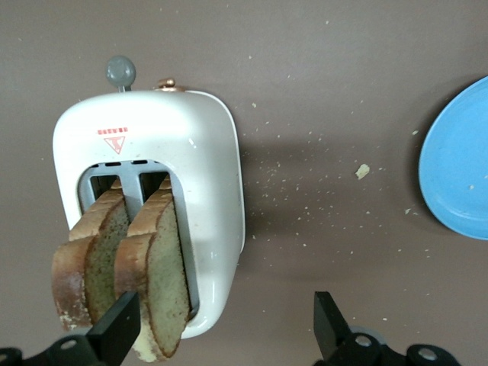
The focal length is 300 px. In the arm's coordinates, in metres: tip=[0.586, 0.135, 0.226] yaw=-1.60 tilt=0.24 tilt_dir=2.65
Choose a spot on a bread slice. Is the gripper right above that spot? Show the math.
Bread slice: pixel (149, 268)
Where the gripper would land: (257, 180)
Error right in the image ~ -0.051 m
Error up in the image ~ 0.007 m (as if seen from straight overhead; perspective puts the point's pixel below the landing spot)
Image right, in the arm's axes = (cos(yaw), sin(yaw)) = (cos(-1.60), sin(-1.60)) = (-0.029, -1.000)
Image up, in the arm's axes = (-sin(yaw), cos(yaw)) = (1.000, -0.029)
Move = error right * image right + error up * image up = -0.051 * (-0.029, -1.000) + 0.007 * (1.000, -0.029) = (0.008, 0.051) m
Target = tip + move = (0.586, 0.135) + (0.008, 0.051) = (0.594, 0.186) m
Distance to move = sqrt(0.008**2 + 0.051**2) = 0.052 m
Lined up (within 0.02 m)? 0.052 >= 0.02, so no
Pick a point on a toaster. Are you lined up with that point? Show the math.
Toaster: pixel (139, 136)
Where the gripper would land: (257, 180)
Error right in the image ~ -0.075 m
Error up in the image ~ 0.080 m
Image right, in the arm's axes = (cos(yaw), sin(yaw)) = (cos(-1.60), sin(-1.60)) = (-0.029, -1.000)
Image up, in the arm's axes = (-sin(yaw), cos(yaw)) = (1.000, -0.029)
Move = error right * image right + error up * image up = -0.075 * (-0.029, -1.000) + 0.080 * (1.000, -0.029) = (0.082, 0.073) m
Target = tip + move = (0.586, 0.135) + (0.082, 0.073) = (0.668, 0.208) m
Distance to move = sqrt(0.082**2 + 0.073**2) = 0.110 m
Lined up (within 0.02 m)? 0.110 >= 0.02, so no
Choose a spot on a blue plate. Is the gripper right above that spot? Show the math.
Blue plate: pixel (453, 168)
Where the gripper would land: (257, 180)
Error right in the image ~ 0.236 m
Error up in the image ~ 0.021 m
Image right, in the arm's axes = (cos(yaw), sin(yaw)) = (cos(-1.60), sin(-1.60)) = (-0.029, -1.000)
Image up, in the arm's axes = (-sin(yaw), cos(yaw)) = (1.000, -0.029)
Move = error right * image right + error up * image up = 0.236 * (-0.029, -1.000) + 0.021 * (1.000, -0.029) = (0.014, -0.237) m
Target = tip + move = (0.586, 0.135) + (0.014, -0.237) = (0.600, -0.102) m
Distance to move = sqrt(0.014**2 + (-0.237)**2) = 0.237 m
Lined up (within 0.02 m)? 0.237 >= 0.02, so no
